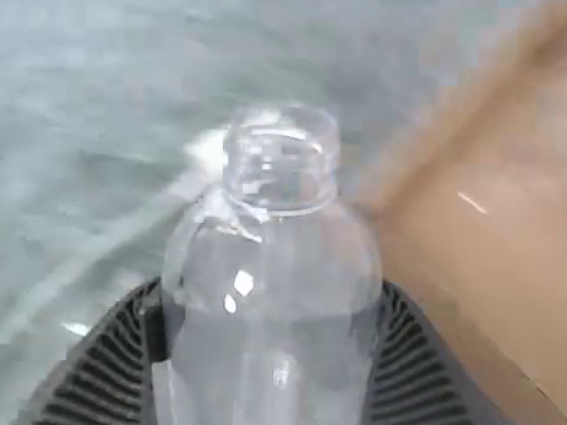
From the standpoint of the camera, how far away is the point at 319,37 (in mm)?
278

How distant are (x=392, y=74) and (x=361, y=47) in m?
0.021

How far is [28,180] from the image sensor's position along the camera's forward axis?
0.243 meters

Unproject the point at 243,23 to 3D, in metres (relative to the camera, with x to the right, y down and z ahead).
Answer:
(-0.020, -0.094, 0.274)

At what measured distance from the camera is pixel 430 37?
28.7 centimetres

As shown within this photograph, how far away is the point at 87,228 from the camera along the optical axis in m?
0.241

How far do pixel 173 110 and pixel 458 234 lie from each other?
0.150 meters

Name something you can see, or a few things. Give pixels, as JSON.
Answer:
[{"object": "clear bottle", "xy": [279, 217]}]

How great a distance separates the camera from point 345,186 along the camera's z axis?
0.261 m

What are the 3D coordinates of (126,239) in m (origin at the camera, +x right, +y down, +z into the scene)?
(-0.068, 0.012, 0.242)

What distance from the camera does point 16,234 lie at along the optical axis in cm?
23.7

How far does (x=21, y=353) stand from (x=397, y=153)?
187 mm

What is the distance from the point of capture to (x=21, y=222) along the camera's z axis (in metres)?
0.239

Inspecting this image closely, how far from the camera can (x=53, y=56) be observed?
257 millimetres

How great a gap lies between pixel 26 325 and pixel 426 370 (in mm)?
186
